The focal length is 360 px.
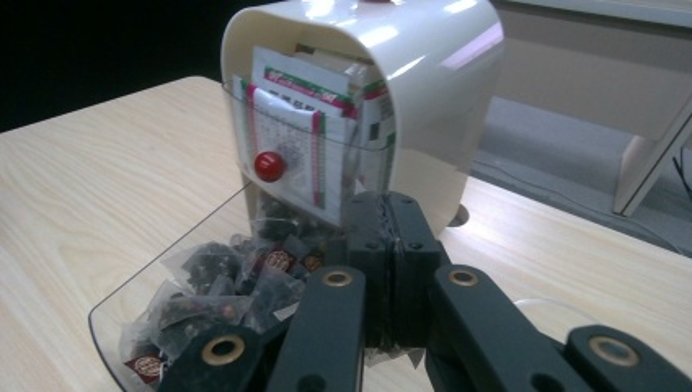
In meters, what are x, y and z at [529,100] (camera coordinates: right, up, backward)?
(0.742, 0.384, -1.422)

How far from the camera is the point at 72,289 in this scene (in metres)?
0.291

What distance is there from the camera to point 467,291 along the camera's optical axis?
67mm

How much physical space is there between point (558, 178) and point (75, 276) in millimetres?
1762

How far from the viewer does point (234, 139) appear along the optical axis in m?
0.236

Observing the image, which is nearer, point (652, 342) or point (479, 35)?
point (479, 35)

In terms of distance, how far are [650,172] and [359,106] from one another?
154.7 cm

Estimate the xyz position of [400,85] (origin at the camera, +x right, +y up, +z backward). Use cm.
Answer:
(2.4, 4.8, -15.4)

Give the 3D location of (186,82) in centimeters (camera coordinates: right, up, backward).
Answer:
(-28.5, 20.4, -63.6)

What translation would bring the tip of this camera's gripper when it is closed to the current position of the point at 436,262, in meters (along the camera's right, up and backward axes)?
(0.012, -0.008, 0.032)

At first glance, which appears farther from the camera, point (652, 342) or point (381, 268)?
point (652, 342)

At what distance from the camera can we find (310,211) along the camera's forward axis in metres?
0.212

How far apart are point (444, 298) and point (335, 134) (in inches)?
4.65

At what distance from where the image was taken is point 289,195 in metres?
0.214

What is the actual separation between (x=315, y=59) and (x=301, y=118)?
66 millimetres

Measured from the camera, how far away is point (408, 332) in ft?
0.267

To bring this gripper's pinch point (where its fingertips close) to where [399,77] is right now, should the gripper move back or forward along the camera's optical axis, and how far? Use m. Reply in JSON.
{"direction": "forward", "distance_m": 0.041}

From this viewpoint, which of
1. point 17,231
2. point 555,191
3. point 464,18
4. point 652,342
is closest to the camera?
point 464,18

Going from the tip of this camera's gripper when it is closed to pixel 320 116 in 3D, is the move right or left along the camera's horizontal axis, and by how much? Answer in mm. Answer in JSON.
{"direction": "left", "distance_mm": 21}

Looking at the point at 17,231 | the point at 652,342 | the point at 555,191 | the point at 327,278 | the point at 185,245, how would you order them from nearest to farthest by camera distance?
the point at 327,278 < the point at 185,245 < the point at 652,342 < the point at 17,231 < the point at 555,191

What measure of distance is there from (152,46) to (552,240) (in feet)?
3.102

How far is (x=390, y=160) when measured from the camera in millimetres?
175

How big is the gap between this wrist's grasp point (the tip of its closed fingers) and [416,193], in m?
0.110

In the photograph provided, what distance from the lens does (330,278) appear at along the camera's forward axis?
0.073 metres

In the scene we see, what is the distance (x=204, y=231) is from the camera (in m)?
0.250

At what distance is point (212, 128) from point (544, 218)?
1.458ft

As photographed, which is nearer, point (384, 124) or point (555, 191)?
point (384, 124)
